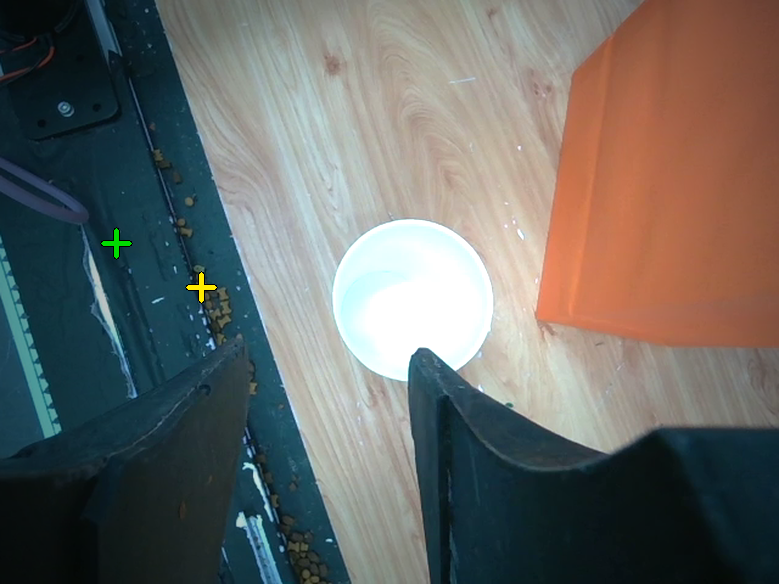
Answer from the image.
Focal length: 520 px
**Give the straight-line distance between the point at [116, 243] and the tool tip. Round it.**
around 28 centimetres

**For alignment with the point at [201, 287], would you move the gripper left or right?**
left

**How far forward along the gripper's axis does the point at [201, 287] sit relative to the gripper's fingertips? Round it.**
around 17 centimetres

